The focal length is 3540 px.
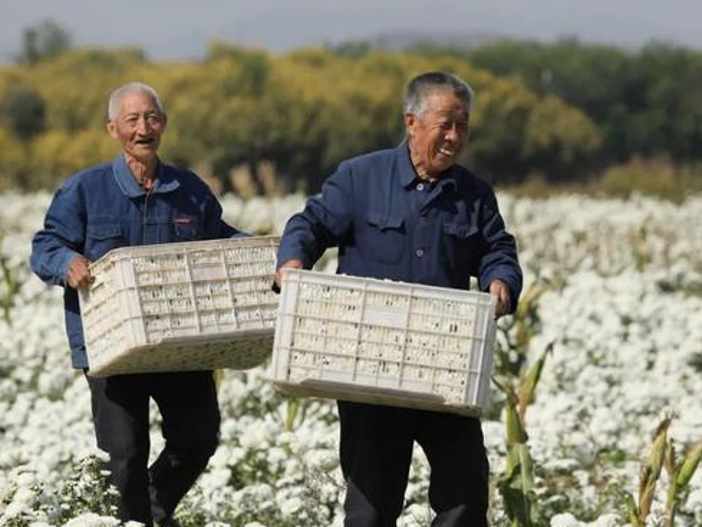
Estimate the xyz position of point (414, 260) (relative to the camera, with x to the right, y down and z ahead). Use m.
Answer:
(0.18, -0.01, 10.10)

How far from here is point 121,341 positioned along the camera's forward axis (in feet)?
35.6

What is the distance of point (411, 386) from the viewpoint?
9412 mm

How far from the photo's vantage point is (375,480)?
1022cm

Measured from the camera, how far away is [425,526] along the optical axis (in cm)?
1287

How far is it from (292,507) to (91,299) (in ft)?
7.89

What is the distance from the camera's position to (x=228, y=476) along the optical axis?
15010 millimetres

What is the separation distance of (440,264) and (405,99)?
0.52 metres

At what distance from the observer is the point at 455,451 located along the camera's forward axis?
10.2 metres

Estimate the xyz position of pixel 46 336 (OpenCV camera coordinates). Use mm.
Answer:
(-2006, 483, 23347)

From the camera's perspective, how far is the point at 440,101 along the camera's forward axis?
9.77 m

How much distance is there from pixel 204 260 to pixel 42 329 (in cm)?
1226

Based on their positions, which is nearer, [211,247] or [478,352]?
[478,352]

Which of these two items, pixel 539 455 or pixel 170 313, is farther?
pixel 539 455

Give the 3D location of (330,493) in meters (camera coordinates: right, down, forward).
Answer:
(-0.08, 0.92, 14.19)

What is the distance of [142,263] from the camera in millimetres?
10921

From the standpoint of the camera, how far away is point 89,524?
9880mm

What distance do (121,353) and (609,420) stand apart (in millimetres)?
7155

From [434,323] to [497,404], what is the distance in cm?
1035

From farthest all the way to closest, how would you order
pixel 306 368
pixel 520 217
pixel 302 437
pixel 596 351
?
pixel 520 217 > pixel 596 351 > pixel 302 437 > pixel 306 368

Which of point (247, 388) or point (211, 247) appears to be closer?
point (211, 247)

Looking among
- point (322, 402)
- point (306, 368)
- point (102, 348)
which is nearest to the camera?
point (306, 368)

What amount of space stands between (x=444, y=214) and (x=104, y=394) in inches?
81.0
